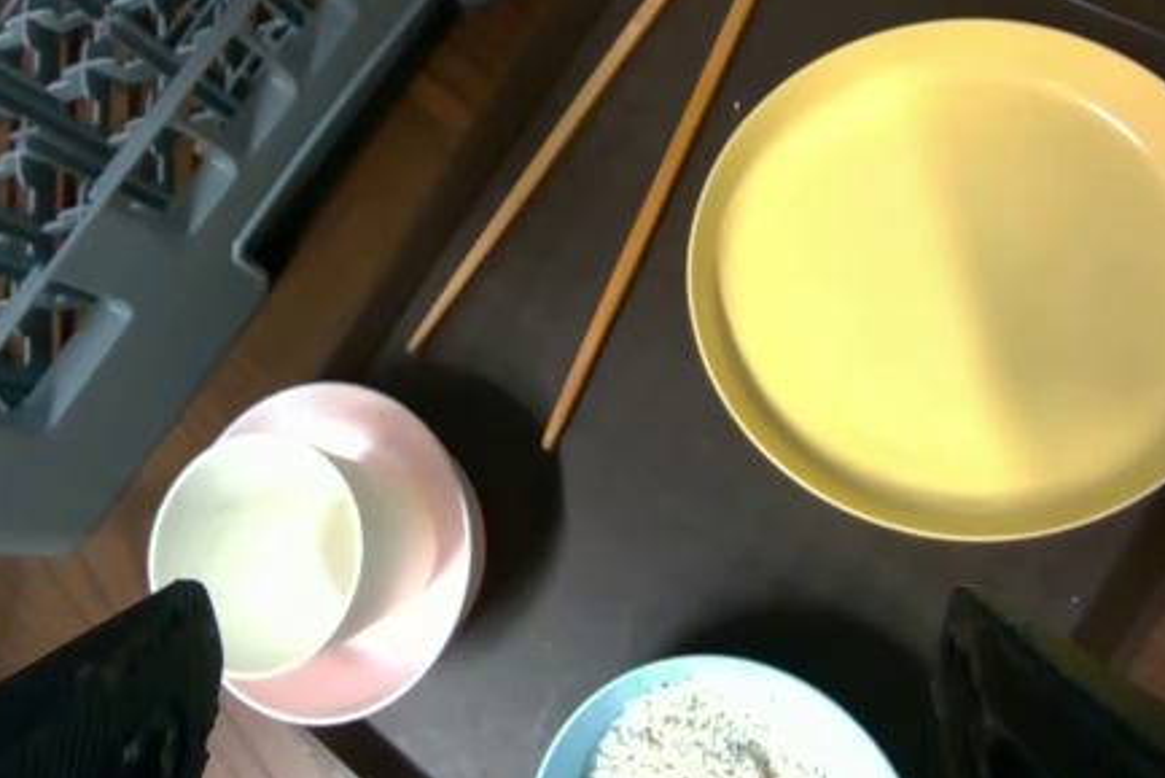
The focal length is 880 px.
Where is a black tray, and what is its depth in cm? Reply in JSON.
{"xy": [665, 550], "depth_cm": 32.4}
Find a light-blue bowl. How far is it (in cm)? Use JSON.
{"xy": [851, 755], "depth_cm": 27.0}
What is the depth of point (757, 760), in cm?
29.2
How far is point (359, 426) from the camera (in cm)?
32.0
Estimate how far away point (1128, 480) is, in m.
0.28
